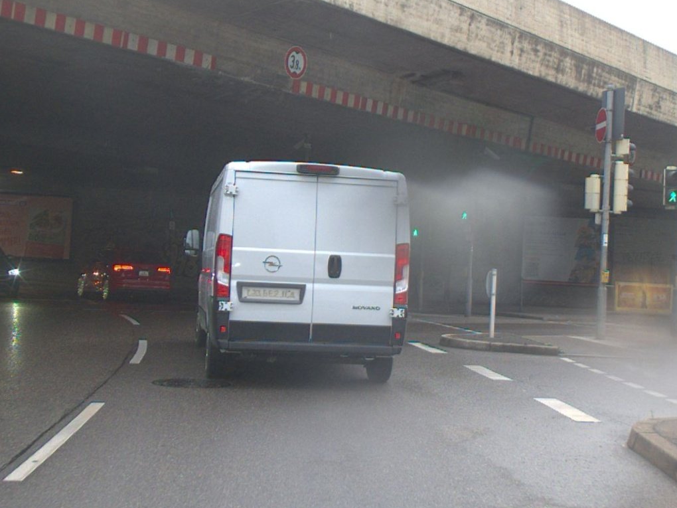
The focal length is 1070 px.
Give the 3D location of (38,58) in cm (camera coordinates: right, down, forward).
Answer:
(-539, -334, 1937)

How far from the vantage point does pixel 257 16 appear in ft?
61.3

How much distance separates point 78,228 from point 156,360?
3502 cm

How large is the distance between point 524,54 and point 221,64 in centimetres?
658

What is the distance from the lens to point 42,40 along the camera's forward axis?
17.5 metres

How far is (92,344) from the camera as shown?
47.4ft

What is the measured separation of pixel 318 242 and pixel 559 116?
58.4 feet

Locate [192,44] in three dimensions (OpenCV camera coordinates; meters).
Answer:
(-2.54, -3.48, 18.66)

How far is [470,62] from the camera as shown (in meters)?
22.0

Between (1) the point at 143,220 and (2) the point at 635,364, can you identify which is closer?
(2) the point at 635,364

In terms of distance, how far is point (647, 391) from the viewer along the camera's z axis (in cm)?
1171

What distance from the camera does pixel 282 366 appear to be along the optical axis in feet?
36.7

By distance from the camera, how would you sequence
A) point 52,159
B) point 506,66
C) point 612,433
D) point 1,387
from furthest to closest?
1. point 52,159
2. point 506,66
3. point 1,387
4. point 612,433

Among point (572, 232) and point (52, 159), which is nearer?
point (52, 159)

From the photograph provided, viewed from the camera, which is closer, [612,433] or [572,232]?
[612,433]

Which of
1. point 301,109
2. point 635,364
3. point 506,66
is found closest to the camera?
point 635,364

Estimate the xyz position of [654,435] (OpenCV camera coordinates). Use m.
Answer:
(2.32, 1.27, 7.83)

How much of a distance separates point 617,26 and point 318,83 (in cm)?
808

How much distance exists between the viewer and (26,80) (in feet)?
71.2

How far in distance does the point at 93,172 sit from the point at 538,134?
74.7 feet

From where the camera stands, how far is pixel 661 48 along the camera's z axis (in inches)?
1047

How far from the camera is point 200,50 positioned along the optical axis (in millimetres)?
18824

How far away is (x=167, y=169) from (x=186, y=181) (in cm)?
589
